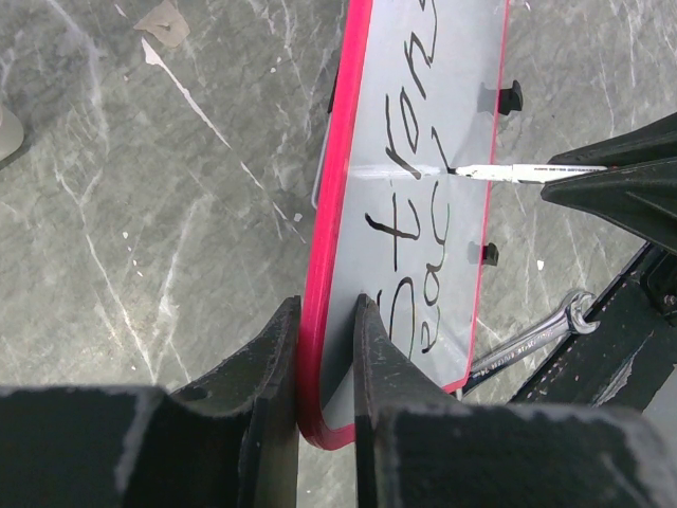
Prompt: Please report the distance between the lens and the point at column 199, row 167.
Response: 350mm

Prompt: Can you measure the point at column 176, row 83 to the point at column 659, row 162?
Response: 318mm

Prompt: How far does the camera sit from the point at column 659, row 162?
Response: 196mm

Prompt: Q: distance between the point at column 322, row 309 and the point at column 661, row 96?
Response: 577mm

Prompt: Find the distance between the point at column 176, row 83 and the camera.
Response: 348mm

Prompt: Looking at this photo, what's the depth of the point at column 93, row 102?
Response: 330mm

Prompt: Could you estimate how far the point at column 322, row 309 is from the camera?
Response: 119mm

